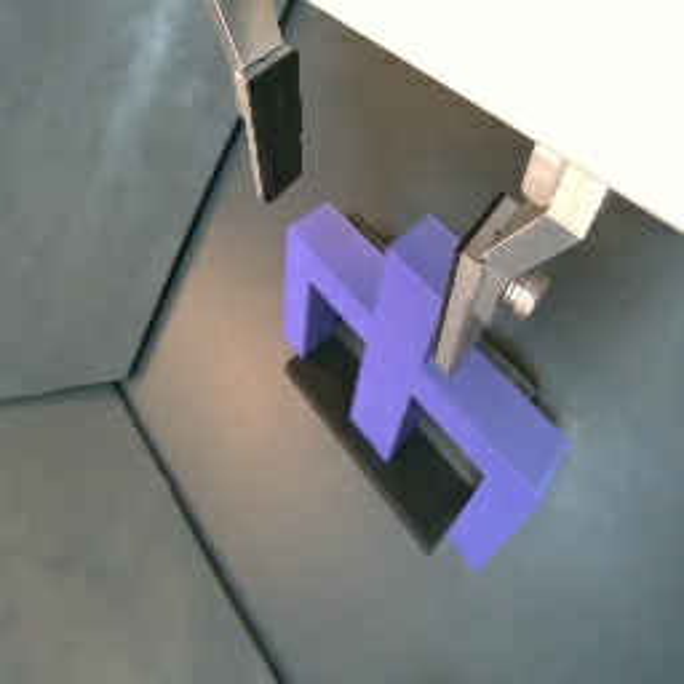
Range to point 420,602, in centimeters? 25.7 cm
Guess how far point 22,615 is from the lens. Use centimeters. 29.9 cm
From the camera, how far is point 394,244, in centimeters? 17.6 cm
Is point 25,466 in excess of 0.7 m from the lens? no
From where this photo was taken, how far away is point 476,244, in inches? 4.3 in
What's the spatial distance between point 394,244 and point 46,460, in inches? 13.4 in
